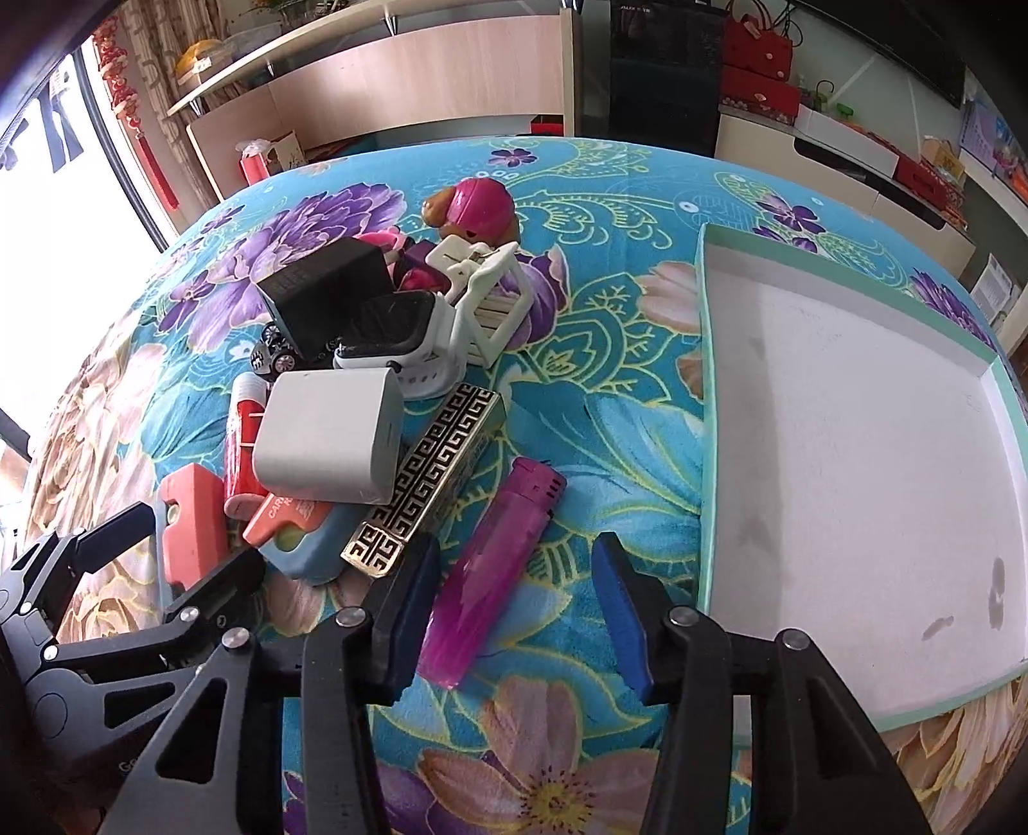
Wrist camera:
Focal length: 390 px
(1) Would cropping away the right half of this picture keep the part of the mint-rimmed white tray at (712, 385) in view?
Solution: no
(2) Sliding the mint-rimmed white tray at (712, 385) straight sideways out of the frame, which way is the shorter trip, left or right?
Solution: right
